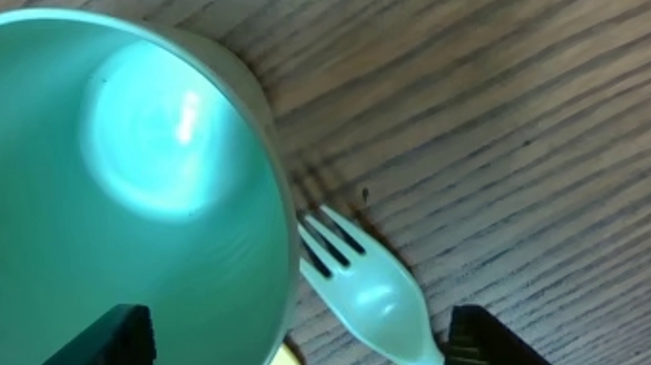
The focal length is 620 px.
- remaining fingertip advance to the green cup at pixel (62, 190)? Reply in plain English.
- About 6.5 cm.
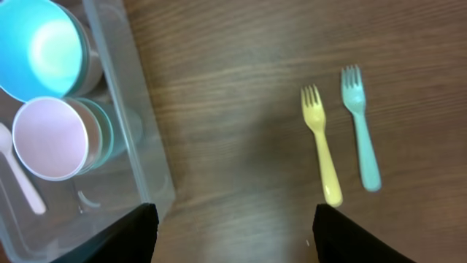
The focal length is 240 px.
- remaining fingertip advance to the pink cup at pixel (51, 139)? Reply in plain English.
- About 12.0 cm.
